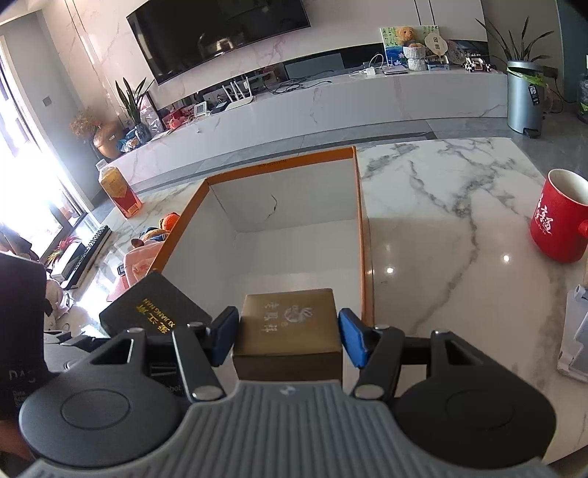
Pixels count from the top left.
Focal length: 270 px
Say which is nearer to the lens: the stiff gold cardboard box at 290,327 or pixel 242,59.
The stiff gold cardboard box at 290,327 is closer to the camera.
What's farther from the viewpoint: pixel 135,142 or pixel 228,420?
The more distant is pixel 135,142.
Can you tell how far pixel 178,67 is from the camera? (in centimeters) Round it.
Depth: 154 cm.
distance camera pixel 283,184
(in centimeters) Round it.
About 35 cm.
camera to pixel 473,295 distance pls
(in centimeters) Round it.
Close to 25 cm.
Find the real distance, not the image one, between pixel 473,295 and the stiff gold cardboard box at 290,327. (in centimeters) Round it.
Close to 24 cm.
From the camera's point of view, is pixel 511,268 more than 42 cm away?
No
